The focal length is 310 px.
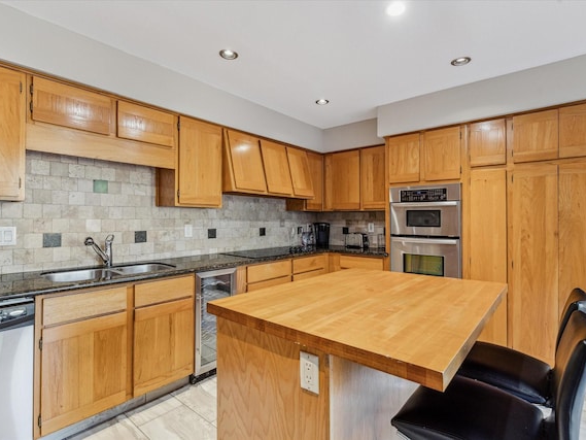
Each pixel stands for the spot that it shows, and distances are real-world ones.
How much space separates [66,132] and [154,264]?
4.00 ft

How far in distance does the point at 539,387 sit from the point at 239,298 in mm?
1403

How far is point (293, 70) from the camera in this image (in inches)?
107

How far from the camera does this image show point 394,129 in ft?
11.4

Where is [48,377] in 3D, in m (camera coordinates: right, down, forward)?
(-1.41, 0.91, 1.83)

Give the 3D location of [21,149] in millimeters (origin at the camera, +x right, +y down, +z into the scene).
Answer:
(-1707, -440, 1991)

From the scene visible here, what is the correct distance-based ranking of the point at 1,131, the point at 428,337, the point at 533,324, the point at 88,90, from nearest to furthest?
the point at 428,337
the point at 1,131
the point at 88,90
the point at 533,324

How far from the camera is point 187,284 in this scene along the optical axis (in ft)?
8.21

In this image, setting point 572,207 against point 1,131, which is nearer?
point 1,131

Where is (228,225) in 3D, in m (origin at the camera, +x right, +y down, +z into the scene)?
(-0.75, 0.06, 3.62)

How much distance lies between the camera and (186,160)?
2867 millimetres

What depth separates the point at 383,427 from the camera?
4.65 feet

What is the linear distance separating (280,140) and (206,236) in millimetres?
1453

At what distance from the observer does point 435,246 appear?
3232mm

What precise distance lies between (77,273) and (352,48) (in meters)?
2.69

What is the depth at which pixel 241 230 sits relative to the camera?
377 centimetres

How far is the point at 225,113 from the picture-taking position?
3.13 m

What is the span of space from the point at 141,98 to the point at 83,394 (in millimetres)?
2112

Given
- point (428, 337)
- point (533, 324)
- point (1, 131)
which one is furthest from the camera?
point (533, 324)

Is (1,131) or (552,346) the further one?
(552,346)

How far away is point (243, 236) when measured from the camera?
3789mm

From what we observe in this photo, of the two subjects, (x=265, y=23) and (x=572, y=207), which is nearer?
(x=265, y=23)

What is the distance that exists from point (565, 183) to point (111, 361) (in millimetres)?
3709
